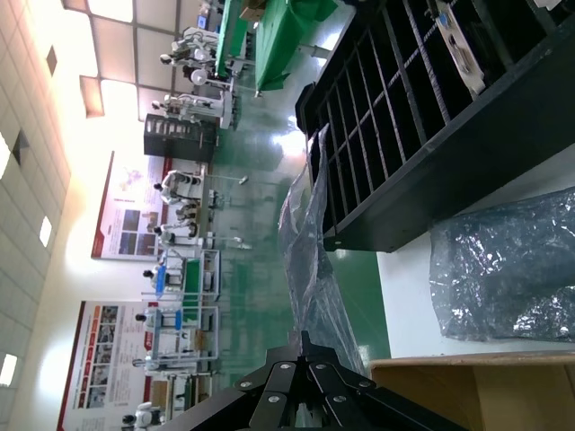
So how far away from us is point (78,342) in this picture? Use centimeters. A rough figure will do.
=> 611 cm.
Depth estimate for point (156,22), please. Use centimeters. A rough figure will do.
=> 575 cm.
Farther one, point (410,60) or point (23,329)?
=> Point (23,329).
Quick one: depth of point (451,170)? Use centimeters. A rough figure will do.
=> 41 cm.
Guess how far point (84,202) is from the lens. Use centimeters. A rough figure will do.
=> 690 cm.
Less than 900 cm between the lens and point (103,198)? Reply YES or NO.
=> YES.
